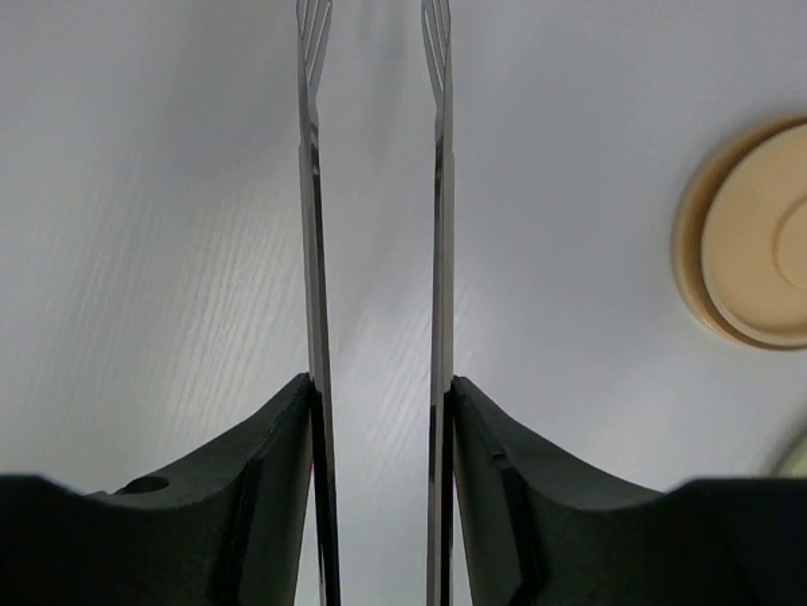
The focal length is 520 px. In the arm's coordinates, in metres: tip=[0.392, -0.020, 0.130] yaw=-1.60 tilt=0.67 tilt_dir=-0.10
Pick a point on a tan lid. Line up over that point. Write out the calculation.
Tan lid: pixel (746, 239)
Spot straight below the gripper: (374, 318)
Gap right in the picture ~ 0.178 m
Gap up in the picture ~ 0.042 m
Picture right, in the arm's axes = (cos(yaw), sin(yaw)) = (cos(-1.60), sin(-1.60)) = (-0.029, -1.000)
Picture up, in the arm's axes = (-sin(yaw), cos(yaw)) = (1.000, -0.029)
Move = gap right * picture right + gap up * picture up = 0.178 * (-0.029, -1.000) + 0.042 * (1.000, -0.029) = (0.037, -0.179) m
New position = tip + move = (0.392, -0.020) + (0.037, -0.179) = (0.429, -0.199) m
Length of the move = sqrt(0.037**2 + (-0.179)**2) = 0.183 m
Lined up already (within 0.02 m)? 0.183 >= 0.02, so no
